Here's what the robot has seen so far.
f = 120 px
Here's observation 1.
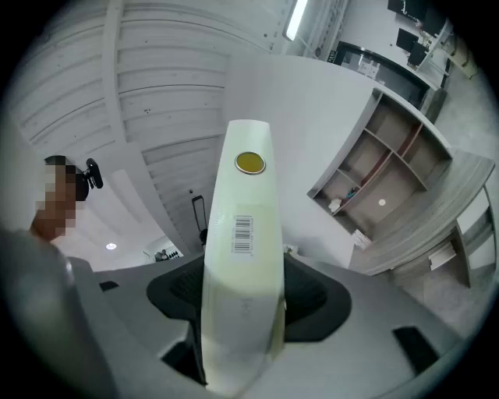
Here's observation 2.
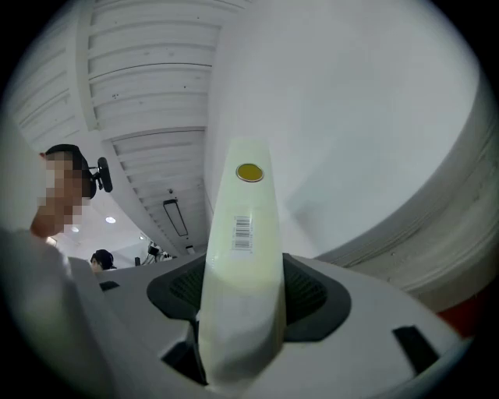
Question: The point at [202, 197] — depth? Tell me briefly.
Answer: Around 239.5 centimetres.

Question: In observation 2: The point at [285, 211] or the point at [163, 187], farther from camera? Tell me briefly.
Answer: My answer is the point at [163, 187].

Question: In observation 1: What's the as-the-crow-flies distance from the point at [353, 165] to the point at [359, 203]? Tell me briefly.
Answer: It comes to 31.5 centimetres.

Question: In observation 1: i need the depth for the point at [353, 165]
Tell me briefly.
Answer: Looks like 68.0 centimetres.

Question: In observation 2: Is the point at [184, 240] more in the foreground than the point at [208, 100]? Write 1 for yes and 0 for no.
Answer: 0

